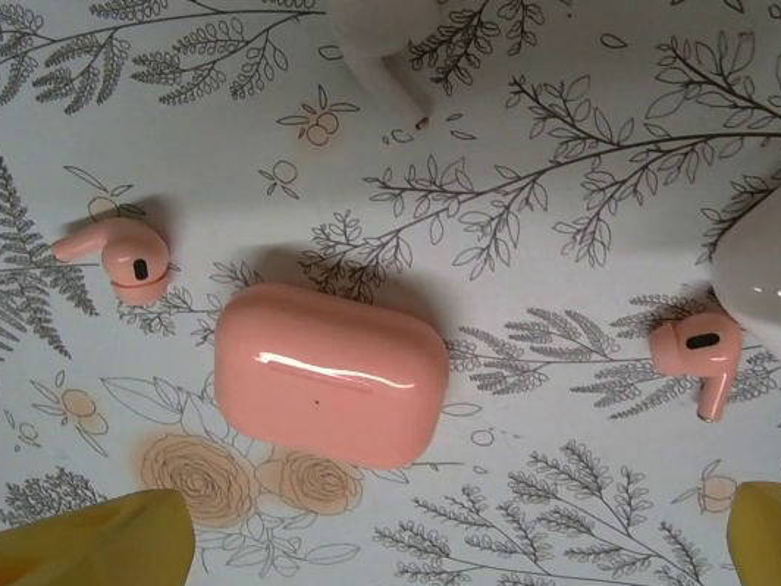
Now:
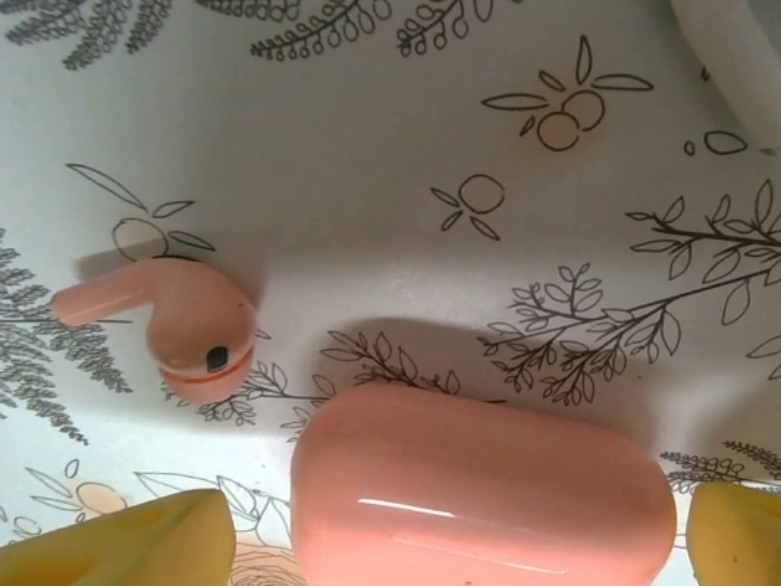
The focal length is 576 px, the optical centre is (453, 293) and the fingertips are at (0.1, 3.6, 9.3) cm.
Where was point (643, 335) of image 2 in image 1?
[390, 254]
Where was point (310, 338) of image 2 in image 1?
[203, 268]
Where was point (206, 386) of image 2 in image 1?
[135, 291]
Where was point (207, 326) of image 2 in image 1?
[135, 250]
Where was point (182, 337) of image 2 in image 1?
[121, 256]
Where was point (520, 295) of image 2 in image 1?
[316, 232]
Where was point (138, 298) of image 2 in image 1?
[99, 242]
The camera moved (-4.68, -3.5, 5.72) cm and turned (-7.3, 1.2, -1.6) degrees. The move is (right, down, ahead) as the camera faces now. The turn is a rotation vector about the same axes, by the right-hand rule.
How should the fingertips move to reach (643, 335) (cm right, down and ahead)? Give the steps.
Same point in image 1: (390, 254)
Lens distortion: small
With the camera's turn undone = (390, 254) rotated by (7.3, -1.2, 1.6) degrees = (379, 177)
Disparity in x = 379 − 643 = -264 px
Pixels from centre = 379 − 453 = -74 px
Depth = (focal length × move right − pixels from centre × move ahead) ÷ disparity = (576 × (-4.68) − (-74) × 5.72) ÷ (-264) = (-2695.68 − (-423.28)) ÷ (-264) = -2272.4 ÷ (-264) = 8.6 cm
Right of the camera = (x − centre x) × depth ÷ focal length = (643 − 453) × 8.6 ÷ 576 = 2.8 cm
Down from the camera = (y − centre y) × depth ÷ focal length = (335 − 293) × 8.6 ÷ 576 = 0.6 cm
From the fingertips = (right, down, depth) − fingertips = (2.8, 0.6, 8.6) − (0.1, 3.6, 9.3) = (2.7, -3.0, -0.7) cm
Between the fingers? no
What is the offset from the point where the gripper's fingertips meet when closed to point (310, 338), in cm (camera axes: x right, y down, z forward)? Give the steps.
Same point in image 1: (203, 268)
Lens distortion: small
With the camera's turn undone = (203, 268) rotated by (7.3, -1.2, 1.6) degrees = (187, 186)
Disparity in y = 186 − 338 = -152 px
Pixels from centre = 186 − 293 = -107 px
Depth = (focal length × move down − pixels from centre × move ahead) ÷ disparity = (576 × (-3.5) − (-107) × 5.72) ÷ (-152) = (-2016 − (-612.04)) ÷ (-152) = -1403.96 ÷ (-152) = 9.2 cm
Right of the camera = (x − centre x) × depth ÷ focal length = (310 − 453) × 9.2 ÷ 576 = -2.3 cm
Down from the camera = (y − centre y) × depth ÷ focal length = (338 − 293) × 9.2 ÷ 576 = 0.7 cm
From the fingertips = (right, down, depth) − fingertips = (-2.3, 0.7, 9.2) − (0.1, 3.6, 9.3) = (-2.4, -2.9, -0.1) cm
Between the fingers? no
